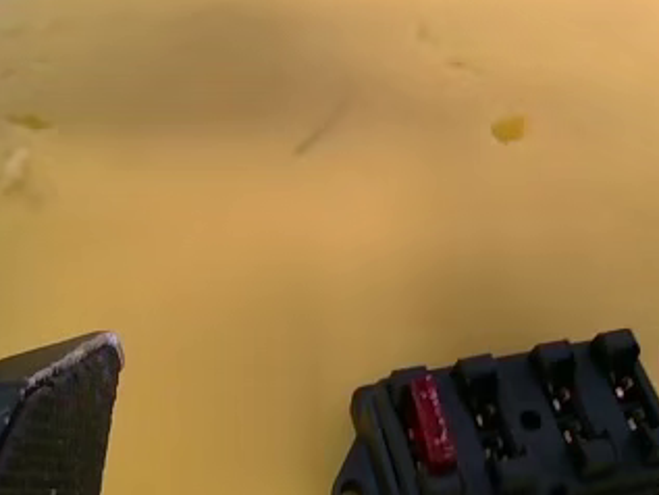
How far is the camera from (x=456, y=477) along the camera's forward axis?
0.512 feet

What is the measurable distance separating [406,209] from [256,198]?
0.142 ft

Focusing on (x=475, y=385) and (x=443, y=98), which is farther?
(x=443, y=98)

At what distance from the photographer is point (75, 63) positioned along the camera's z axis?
275mm

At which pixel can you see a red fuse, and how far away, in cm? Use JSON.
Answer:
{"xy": [427, 417], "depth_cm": 16.2}

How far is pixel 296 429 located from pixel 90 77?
14.5 centimetres

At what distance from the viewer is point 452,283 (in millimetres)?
219

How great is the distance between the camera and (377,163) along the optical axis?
246mm

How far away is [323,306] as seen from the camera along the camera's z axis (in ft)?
0.698

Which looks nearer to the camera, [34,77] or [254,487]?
[254,487]

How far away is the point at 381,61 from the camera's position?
0.908 feet

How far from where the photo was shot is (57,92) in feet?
0.870

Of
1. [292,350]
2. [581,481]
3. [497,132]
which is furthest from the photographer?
[497,132]

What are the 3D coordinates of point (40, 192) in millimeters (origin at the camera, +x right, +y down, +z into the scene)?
(-84, -16, 237)

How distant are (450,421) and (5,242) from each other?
13.4 cm

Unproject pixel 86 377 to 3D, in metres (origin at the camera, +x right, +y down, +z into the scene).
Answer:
(-0.028, 0.015, 0.092)

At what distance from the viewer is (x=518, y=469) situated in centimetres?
15.7

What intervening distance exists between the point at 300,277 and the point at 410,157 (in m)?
0.056
